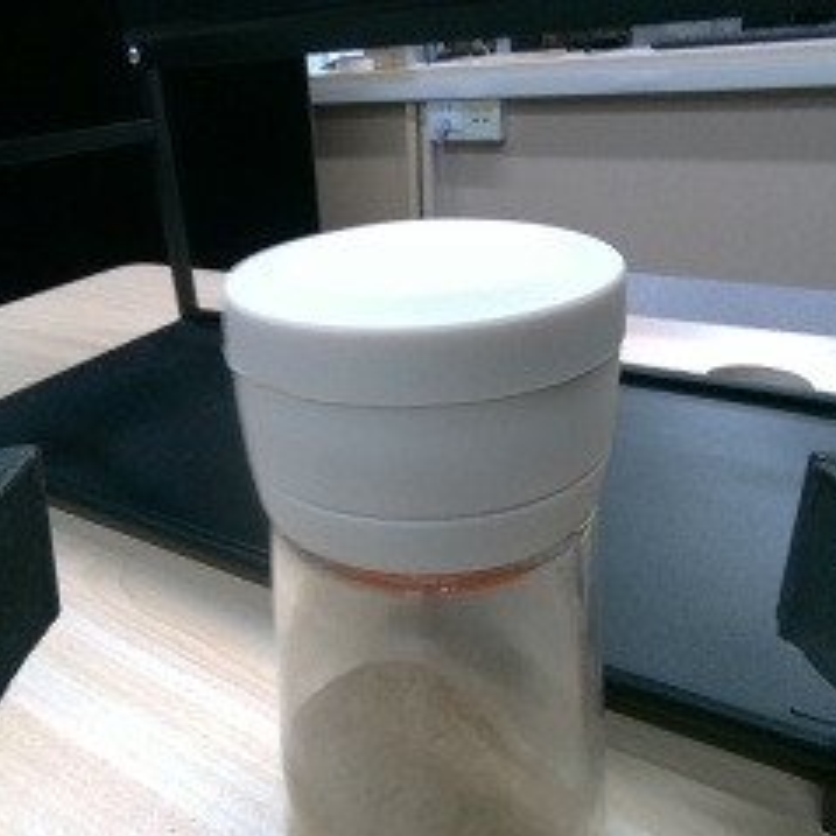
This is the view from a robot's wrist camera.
need width of the white lid

4.8 cm

distance camera the white lid

9.5 cm

